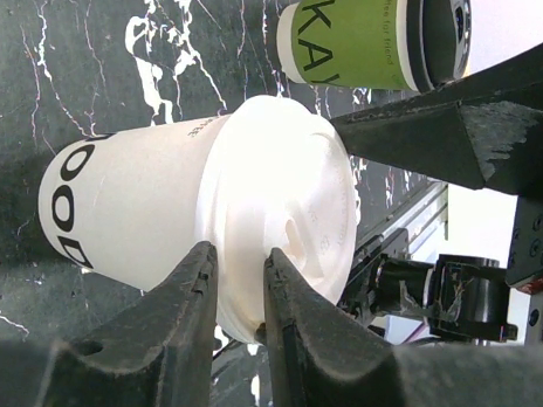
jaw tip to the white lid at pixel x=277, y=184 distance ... 3 cm.
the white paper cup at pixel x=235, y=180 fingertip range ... 2 cm.
